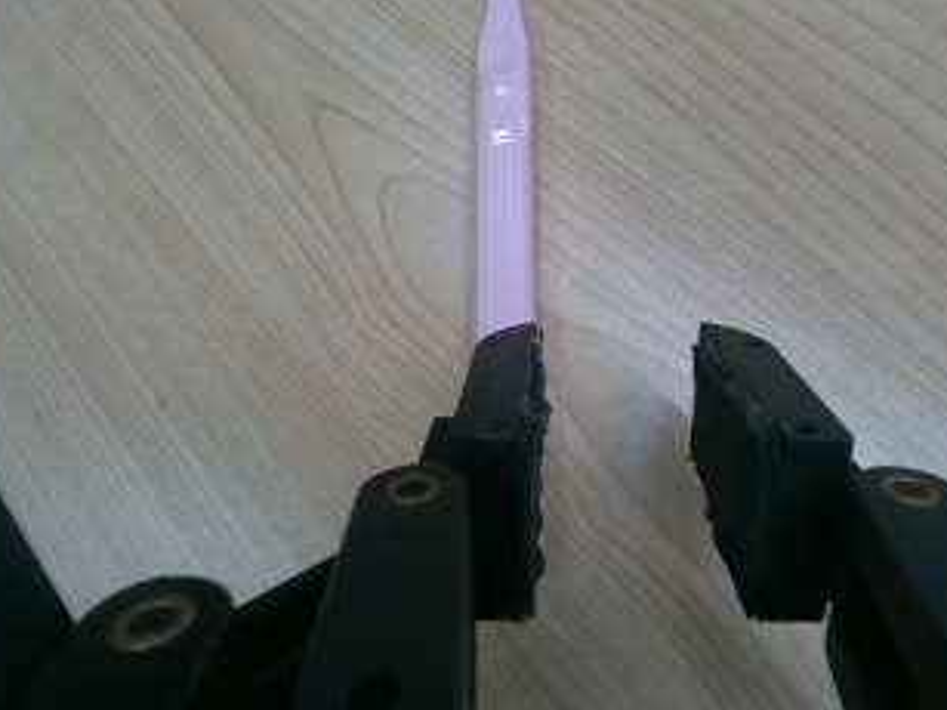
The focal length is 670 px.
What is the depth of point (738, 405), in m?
0.082
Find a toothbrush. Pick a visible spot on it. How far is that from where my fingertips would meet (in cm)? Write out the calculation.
Where the fingertips would meet: at (613, 381), depth ≈ 11.2 cm
Toothbrush: at (504, 162), depth ≈ 14.3 cm
Ahead = object depth - fingertip depth = 14.3 - 11.2 = 3.1 cm
Right of the fingertips ≈ -2.1 cm
Down from the fingertips ≈ -4.5 cm
Total distance = √(ahead² + right² + down²) = √(3.1² + (-2.1)² + (-4.5)²) = 5.9 cm
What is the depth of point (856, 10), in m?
0.152
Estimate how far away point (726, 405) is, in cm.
8.6
